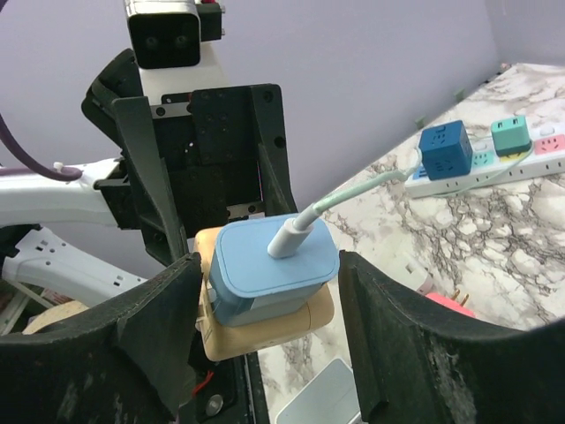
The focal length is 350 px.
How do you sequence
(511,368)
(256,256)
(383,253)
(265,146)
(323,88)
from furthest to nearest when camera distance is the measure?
(323,88), (383,253), (265,146), (256,256), (511,368)

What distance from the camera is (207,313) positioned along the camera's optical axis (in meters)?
0.144

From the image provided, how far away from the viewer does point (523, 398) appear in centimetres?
4.0

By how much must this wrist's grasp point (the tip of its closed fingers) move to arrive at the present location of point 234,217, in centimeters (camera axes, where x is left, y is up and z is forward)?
(3.2, 1.7, 11.1)

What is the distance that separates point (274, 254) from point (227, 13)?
62.2 cm

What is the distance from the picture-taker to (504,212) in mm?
462

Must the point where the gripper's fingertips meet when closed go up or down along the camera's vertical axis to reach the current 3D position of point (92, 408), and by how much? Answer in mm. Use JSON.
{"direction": "down", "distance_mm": 19}

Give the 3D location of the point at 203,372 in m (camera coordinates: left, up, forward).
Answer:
(0.129, -0.249, 0.543)

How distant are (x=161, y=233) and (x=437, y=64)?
724 millimetres

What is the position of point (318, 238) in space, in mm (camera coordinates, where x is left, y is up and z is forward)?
(-12, -9, 122)

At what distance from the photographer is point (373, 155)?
0.786m

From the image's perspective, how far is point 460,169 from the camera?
501mm

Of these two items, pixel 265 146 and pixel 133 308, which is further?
pixel 265 146

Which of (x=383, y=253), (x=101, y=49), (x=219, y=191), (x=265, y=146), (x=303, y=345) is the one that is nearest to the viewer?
(x=265, y=146)

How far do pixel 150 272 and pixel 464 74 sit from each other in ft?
2.744

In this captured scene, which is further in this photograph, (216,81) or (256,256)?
(216,81)

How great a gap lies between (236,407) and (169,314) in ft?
1.444

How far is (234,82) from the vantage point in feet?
2.156

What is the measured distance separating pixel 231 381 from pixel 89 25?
60.6cm

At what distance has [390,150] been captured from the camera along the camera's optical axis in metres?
0.789

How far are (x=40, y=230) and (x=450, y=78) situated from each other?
0.808 meters

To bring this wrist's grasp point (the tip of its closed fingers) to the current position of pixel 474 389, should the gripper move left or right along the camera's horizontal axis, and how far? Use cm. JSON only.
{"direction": "right", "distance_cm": 3.4}

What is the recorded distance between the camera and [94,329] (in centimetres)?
7.0

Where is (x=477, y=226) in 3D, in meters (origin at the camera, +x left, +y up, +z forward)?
(-0.263, -0.017, 0.470)

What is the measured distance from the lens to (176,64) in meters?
0.228

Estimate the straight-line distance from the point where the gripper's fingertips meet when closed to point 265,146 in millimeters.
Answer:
99

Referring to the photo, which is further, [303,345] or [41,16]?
[41,16]
